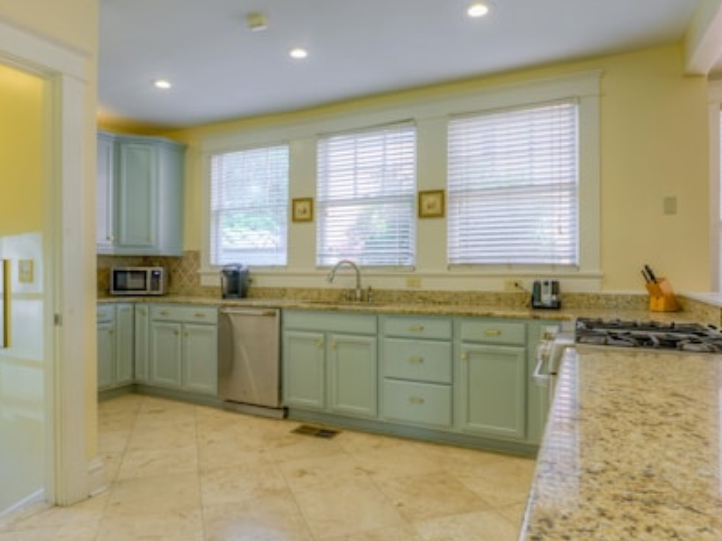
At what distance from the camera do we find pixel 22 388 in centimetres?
253

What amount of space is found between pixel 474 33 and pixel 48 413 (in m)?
3.11

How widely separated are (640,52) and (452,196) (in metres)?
1.50

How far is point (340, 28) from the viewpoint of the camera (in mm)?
2888

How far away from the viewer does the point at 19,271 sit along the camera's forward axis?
2.55 m

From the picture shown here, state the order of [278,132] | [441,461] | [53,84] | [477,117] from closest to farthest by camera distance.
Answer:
[53,84] → [441,461] → [477,117] → [278,132]

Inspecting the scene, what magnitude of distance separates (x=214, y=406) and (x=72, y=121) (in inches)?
101

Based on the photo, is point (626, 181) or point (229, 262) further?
point (229, 262)

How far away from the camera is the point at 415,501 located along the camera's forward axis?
2504 millimetres

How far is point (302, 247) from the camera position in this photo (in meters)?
4.40

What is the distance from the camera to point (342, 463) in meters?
2.98

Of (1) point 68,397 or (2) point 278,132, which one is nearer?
(1) point 68,397

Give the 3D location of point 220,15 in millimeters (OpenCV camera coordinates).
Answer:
(-795, -1429, 2733)

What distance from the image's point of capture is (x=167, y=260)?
16.6 ft

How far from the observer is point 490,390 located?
319cm

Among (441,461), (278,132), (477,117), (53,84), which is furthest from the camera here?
(278,132)

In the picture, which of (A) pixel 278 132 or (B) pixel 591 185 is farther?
(A) pixel 278 132

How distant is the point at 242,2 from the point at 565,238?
101 inches

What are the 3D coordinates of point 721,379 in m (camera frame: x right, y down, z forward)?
(0.90, 0.27, 1.29)

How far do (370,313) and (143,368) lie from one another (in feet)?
7.58

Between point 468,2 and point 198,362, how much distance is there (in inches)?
131

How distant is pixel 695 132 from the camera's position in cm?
323

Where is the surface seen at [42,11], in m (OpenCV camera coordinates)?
(-1.50, -1.21, 2.25)
